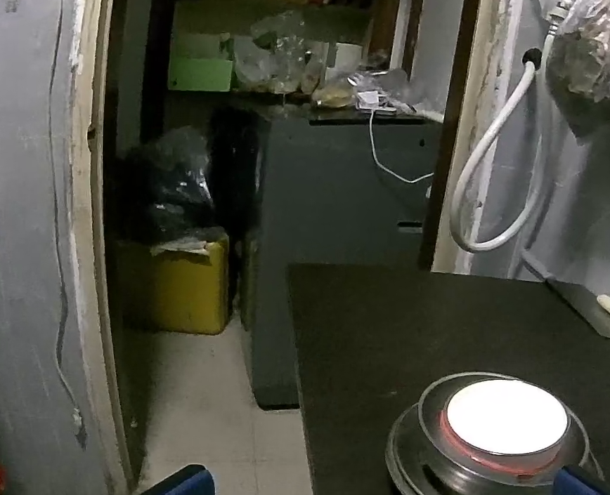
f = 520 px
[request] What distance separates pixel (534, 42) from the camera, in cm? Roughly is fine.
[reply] About 85 cm
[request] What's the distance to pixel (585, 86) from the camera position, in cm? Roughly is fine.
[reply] About 57 cm
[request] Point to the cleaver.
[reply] Not in frame
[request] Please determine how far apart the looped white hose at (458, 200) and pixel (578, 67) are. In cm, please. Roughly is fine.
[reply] About 32 cm
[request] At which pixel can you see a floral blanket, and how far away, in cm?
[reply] Not found
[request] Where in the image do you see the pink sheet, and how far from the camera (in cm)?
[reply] Pink sheet not found
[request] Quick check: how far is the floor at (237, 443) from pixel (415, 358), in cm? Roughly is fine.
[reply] About 104 cm
